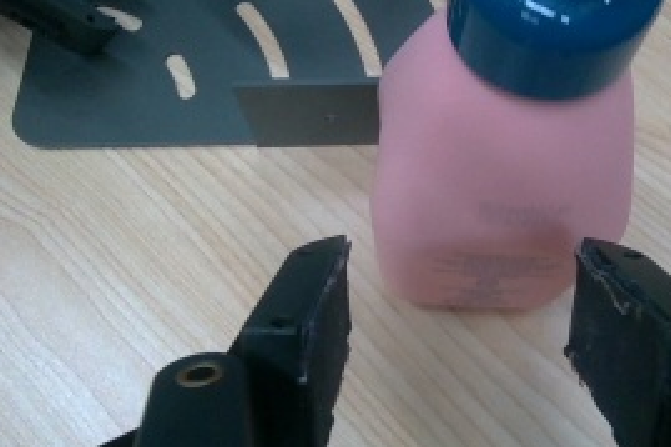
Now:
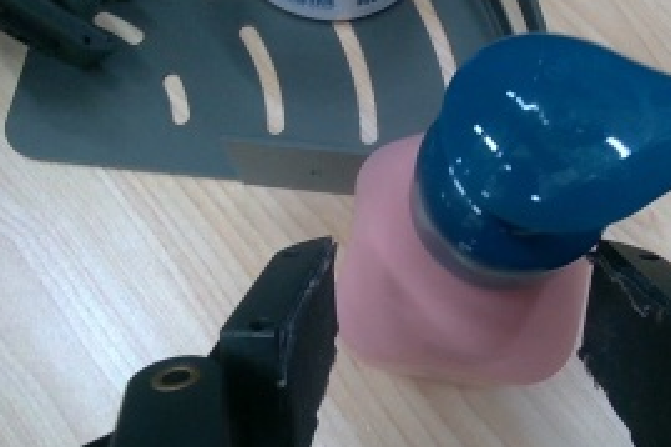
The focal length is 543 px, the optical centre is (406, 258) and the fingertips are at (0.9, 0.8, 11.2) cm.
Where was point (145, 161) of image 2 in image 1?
[155, 137]
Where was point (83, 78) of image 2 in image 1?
[86, 66]
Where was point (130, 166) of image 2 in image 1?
[141, 143]
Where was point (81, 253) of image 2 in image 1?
[99, 232]
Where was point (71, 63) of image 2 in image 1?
[74, 50]
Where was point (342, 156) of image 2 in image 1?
[357, 89]
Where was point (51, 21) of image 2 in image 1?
[54, 0]
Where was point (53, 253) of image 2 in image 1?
[71, 236]
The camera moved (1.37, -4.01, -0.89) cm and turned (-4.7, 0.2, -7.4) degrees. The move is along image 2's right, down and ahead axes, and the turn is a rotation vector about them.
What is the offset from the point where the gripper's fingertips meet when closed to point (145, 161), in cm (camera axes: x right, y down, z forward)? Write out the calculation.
Match in image 1: (155, 137)
Lens distortion: small
Without the rotation = (155, 137) rotated by (4.7, -0.2, 7.4) degrees = (168, 57)
Parallax in y = 57 - 161 = -104 px
Pixels from centre = 57 - 258 = -201 px
Depth = (focal length * move down - pixels from centre * move ahead) / parallax = (543 * (-4.01) - (-201) * (-0.89)) / (-104) = (-2177.43 - 178.89) / (-104) = -2356.32 / (-104) = 22.7 cm
Right of the camera = (x - centre x) * depth / focal length = (145 - 406) * 22.7 / 543 = -10.9 cm
Down from the camera = (y - centre y) * depth / focal length = (161 - 258) * 22.7 / 543 = -4.1 cm
Offset = (right, down, depth) - fingertips = (-10.9, -4.1, 22.7) - (0.9, 0.8, 11.2) = (-11.8, -4.9, 11.5) cm
Between the fingers? no
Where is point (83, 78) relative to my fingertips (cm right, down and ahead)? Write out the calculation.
Match in image 1: (86, 66)
Lens distortion: small
Without the rotation = (86, 66) rotated by (4.7, -0.2, 7.4) degrees = (103, -28)
Parallax in y = -28 - 78 = -106 px
Pixels from centre = -28 - 258 = -286 px
Depth = (focal length * move down - pixels from centre * move ahead) / parallax = (543 * (-4.01) - (-286) * (-0.89)) / (-106) = (-2177.43 - 254.54) / (-106) = -2431.97 / (-106) = 22.9 cm
Right of the camera = (x - centre x) * depth / focal length = (83 - 406) * 22.9 / 543 = -13.6 cm
Down from the camera = (y - centre y) * depth / focal length = (78 - 258) * 22.9 / 543 = -7.6 cm
Offset = (right, down, depth) - fingertips = (-13.6, -7.6, 22.9) - (0.9, 0.8, 11.2) = (-14.5, -8.4, 11.7) cm
Between the fingers? no
